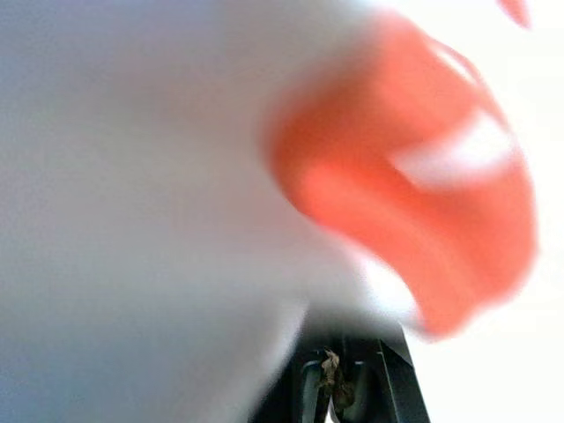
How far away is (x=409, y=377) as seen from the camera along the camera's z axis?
0.220ft

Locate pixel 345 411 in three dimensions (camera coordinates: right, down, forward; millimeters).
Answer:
(13, 39, 70)

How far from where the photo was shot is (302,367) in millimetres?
69

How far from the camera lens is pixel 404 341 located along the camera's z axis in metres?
0.075

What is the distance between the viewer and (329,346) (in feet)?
0.238

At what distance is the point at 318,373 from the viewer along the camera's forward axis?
6.9 cm

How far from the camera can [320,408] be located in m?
0.068

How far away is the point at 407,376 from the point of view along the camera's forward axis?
0.220 feet

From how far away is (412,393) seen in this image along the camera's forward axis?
0.210ft

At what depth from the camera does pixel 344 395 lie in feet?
0.228

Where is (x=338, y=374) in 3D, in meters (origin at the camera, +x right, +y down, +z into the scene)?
(0.011, 0.032, 0.070)
